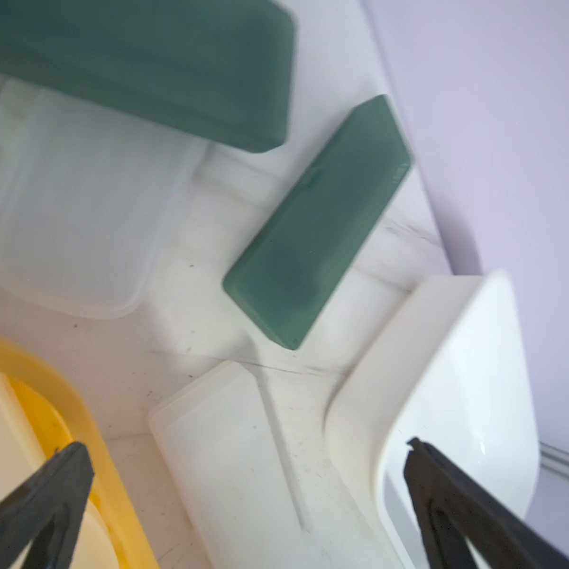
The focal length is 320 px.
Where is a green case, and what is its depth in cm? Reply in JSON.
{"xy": [282, 279], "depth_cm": 21.7}
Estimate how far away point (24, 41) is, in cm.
11.5
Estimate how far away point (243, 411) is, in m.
0.205
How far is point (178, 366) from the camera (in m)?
0.205
